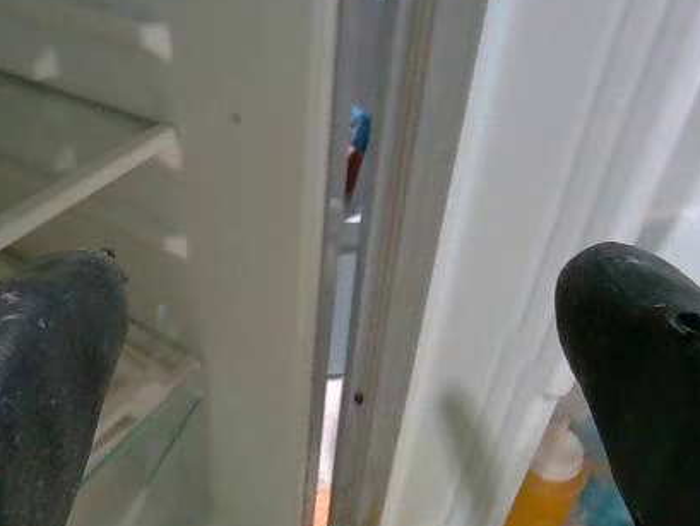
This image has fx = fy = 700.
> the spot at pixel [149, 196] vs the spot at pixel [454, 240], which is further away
spot at pixel [149, 196]
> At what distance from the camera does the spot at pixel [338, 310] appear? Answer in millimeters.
407
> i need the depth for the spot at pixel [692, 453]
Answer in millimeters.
74
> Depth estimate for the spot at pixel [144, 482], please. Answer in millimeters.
473
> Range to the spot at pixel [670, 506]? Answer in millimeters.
79
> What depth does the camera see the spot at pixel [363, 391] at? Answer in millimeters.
427
